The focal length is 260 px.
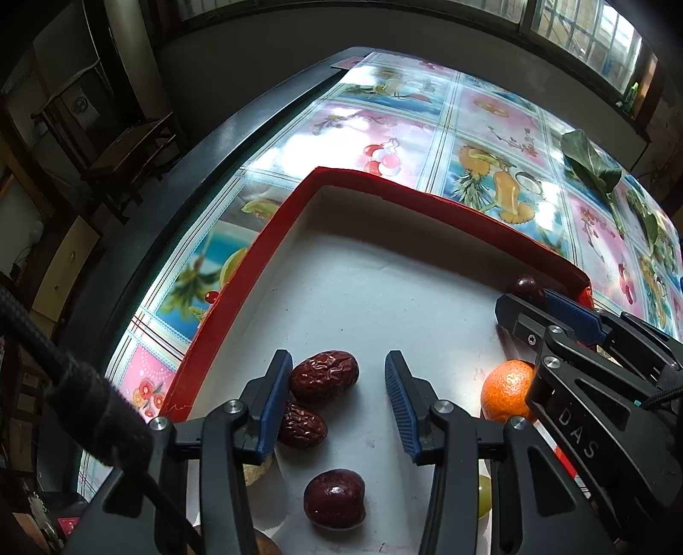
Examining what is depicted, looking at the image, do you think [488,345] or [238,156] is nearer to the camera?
[488,345]

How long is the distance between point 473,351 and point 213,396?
5.50 inches

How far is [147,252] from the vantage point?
0.15 metres

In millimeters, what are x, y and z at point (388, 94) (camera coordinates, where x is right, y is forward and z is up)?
(61, 257, 240)

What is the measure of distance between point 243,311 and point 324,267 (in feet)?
0.17

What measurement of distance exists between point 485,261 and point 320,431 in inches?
5.31

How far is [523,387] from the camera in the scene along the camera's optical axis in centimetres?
9.0

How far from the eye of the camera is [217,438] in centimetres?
6.0

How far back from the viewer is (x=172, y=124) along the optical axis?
0.87 m

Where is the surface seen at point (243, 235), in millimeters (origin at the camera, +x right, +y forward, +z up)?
(-64, 166, 35)

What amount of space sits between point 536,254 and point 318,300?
137 mm

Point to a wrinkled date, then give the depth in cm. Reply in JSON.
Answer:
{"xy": [325, 375], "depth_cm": 10.9}

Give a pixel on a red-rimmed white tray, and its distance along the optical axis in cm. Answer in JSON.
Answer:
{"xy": [239, 278], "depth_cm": 12.3}

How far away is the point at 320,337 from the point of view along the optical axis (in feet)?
0.44

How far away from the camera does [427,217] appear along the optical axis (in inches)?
5.86

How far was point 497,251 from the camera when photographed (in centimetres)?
14.3

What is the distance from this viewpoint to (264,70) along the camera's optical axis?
0.91 m

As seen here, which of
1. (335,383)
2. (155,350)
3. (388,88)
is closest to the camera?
(335,383)

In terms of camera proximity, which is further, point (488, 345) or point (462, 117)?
point (462, 117)
